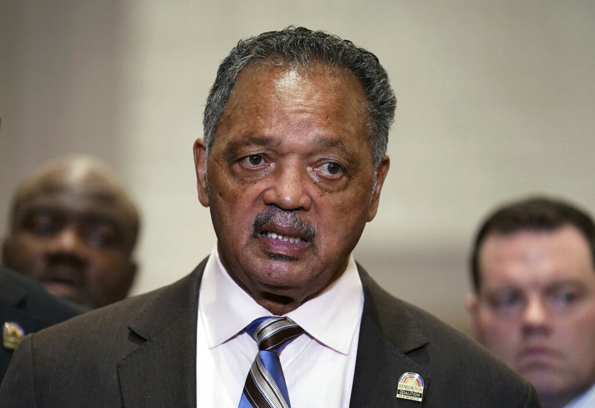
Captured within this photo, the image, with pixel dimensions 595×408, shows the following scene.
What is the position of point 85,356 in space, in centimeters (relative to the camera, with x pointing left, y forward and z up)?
(62, 504, -44)

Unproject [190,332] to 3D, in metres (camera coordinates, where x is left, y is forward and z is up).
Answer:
(0.31, 5.13, -0.38)

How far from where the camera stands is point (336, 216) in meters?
4.96

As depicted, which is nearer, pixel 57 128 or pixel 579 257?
pixel 579 257

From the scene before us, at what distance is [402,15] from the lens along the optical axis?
45.9ft

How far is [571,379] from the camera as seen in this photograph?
7766mm

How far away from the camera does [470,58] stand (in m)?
14.1

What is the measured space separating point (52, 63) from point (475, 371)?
888cm

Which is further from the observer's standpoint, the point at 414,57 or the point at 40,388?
the point at 414,57

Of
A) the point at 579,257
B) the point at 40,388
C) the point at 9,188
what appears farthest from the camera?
the point at 9,188

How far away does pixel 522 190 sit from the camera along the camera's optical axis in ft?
45.9

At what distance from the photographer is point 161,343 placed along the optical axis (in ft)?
16.6

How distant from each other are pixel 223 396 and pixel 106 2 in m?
8.85

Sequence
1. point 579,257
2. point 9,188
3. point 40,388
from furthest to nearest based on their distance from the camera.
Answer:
1. point 9,188
2. point 579,257
3. point 40,388

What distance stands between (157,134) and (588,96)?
3.56m

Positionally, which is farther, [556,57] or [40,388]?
[556,57]

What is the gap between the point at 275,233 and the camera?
15.9 feet

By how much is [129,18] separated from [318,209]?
8841 millimetres

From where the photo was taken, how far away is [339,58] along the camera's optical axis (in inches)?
198

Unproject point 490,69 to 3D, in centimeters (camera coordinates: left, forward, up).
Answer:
(-157, 1416, 109)

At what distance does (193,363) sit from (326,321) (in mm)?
464

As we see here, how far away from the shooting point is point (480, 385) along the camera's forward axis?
5.18m

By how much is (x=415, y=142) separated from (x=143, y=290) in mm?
2479
